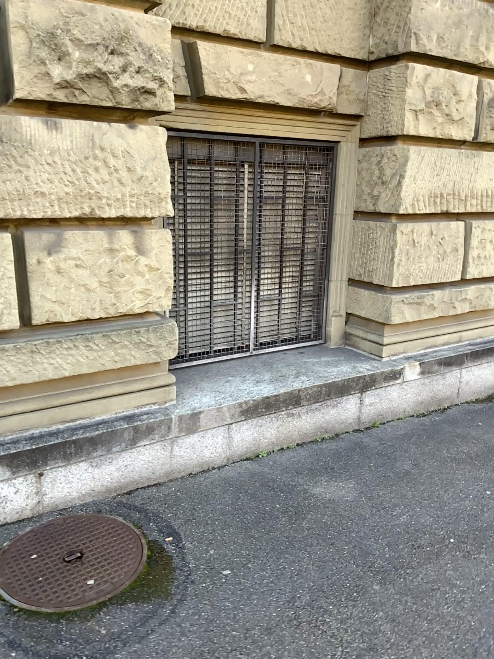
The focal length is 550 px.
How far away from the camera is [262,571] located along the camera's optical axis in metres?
2.41

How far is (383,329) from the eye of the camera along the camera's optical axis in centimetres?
407

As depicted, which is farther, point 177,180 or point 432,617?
point 177,180

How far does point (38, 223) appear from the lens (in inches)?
101

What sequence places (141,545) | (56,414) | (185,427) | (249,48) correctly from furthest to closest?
(249,48) → (185,427) → (56,414) → (141,545)

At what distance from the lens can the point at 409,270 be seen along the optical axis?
396cm

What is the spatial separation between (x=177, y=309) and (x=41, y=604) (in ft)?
6.58

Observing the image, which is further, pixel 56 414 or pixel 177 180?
pixel 177 180

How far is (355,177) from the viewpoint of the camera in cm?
392

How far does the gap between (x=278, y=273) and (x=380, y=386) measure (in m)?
1.12

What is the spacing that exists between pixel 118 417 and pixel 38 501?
56 cm

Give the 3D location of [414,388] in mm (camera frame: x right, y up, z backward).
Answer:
(1238, -489, -4027)

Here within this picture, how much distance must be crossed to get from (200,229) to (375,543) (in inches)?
86.7

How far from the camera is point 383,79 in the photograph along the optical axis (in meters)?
3.73

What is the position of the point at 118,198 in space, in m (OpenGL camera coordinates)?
(-0.62, 0.60, -2.67)

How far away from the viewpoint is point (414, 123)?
371 cm

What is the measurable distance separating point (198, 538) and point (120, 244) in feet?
4.92

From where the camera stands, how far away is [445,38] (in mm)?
3703

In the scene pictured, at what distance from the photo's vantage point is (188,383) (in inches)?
138

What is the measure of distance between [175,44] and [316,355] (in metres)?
2.29

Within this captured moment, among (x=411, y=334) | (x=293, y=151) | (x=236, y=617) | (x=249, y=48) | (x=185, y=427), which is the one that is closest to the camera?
(x=236, y=617)

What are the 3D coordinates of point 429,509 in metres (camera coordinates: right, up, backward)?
(0.99, -1.01, -2.94)

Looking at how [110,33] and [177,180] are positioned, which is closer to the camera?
[110,33]
